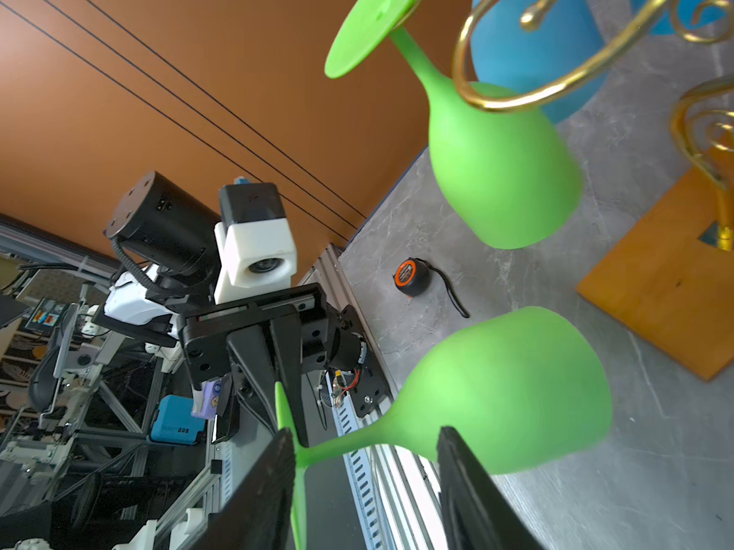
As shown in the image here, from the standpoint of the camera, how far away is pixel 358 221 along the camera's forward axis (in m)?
0.783

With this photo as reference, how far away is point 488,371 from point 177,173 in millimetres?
650

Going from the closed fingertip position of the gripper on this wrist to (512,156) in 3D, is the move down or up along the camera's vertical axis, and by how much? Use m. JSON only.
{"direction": "up", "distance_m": 0.113}

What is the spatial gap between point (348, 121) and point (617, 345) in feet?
1.879

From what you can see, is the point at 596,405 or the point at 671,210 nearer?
the point at 596,405

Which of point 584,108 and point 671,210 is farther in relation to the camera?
point 584,108

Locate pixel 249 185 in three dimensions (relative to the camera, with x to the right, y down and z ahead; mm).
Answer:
(-63, -45, 164)

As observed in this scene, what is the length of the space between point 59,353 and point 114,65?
47.4cm

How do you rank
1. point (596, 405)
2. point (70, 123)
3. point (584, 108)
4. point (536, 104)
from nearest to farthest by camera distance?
point (536, 104)
point (596, 405)
point (584, 108)
point (70, 123)

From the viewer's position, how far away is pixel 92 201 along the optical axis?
568 mm

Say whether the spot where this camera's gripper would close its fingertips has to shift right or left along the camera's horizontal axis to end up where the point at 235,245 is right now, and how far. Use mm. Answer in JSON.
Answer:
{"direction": "left", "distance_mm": 62}

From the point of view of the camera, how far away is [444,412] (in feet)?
0.523

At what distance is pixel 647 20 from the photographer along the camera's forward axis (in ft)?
0.212

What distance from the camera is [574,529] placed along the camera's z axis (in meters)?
0.282

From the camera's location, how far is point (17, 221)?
0.545 meters

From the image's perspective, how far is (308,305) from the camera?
0.783 ft

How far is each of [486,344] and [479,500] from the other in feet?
0.377

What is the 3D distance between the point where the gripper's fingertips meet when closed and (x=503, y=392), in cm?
9.4

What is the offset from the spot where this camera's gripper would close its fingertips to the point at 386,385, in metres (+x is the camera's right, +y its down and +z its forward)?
(0.031, 0.113, 0.390)

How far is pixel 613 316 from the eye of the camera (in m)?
0.306

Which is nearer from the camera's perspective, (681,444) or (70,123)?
(681,444)

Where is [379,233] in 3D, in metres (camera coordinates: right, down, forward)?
(0.025, -0.084, 0.657)

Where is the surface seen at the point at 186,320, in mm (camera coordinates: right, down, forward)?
(-116, 27, 199)

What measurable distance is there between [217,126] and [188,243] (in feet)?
1.423

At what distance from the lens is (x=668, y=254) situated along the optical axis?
291 millimetres

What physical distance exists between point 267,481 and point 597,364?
0.567 feet

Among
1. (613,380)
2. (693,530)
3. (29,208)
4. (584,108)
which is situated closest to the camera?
(693,530)
